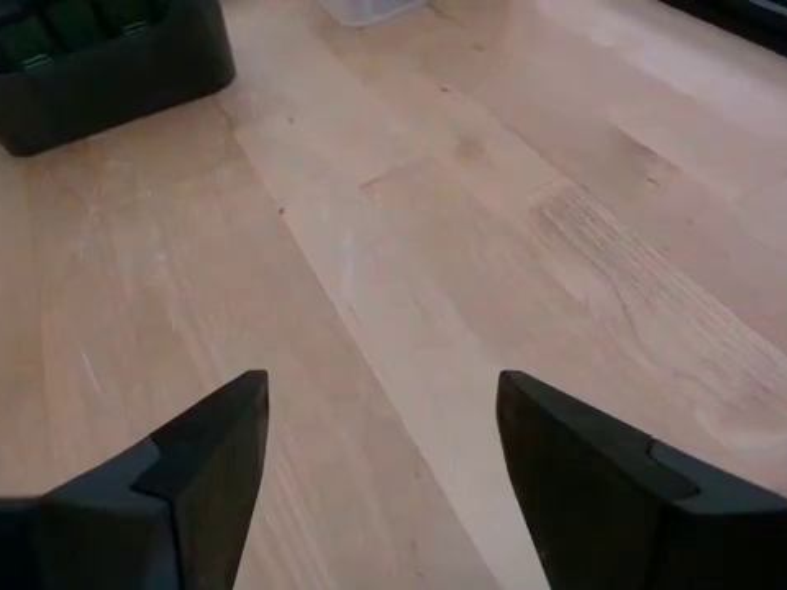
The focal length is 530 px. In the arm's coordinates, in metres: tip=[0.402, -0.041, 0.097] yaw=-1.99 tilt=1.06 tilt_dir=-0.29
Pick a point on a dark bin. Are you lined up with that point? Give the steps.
Dark bin: at (150, 71)
Where the gripper would land, going straight down: (427, 526)
Error right in the image: about -0.150 m
Error up in the image: about 0.290 m
Image right, in the arm's axes = (cos(yaw), sin(yaw)) = (cos(-1.99), sin(-1.99)) = (-0.407, -0.913)
Image up, in the arm's axes = (-sin(yaw), cos(yaw)) = (0.913, -0.407)
Move = error right * image right + error up * image up = -0.150 * (-0.407, -0.913) + 0.290 * (0.913, -0.407) = (0.326, 0.019) m
New position = tip + move = (0.402, -0.041) + (0.326, 0.019) = (0.728, -0.022) m
Distance to move = sqrt(0.326^2 + 0.019^2) = 0.327 m
Lined up (within 0.02 m)? 0.327 >= 0.02, so no
